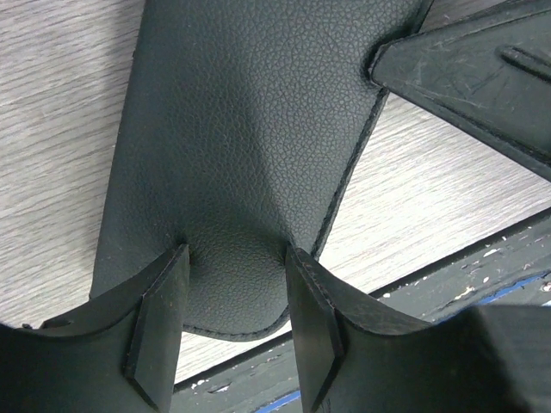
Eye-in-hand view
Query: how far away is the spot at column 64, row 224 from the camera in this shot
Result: It's roughly 6.0in from the lens.
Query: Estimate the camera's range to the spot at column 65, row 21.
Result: Roughly 4.7in.
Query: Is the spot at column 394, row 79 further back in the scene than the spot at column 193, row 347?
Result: No.
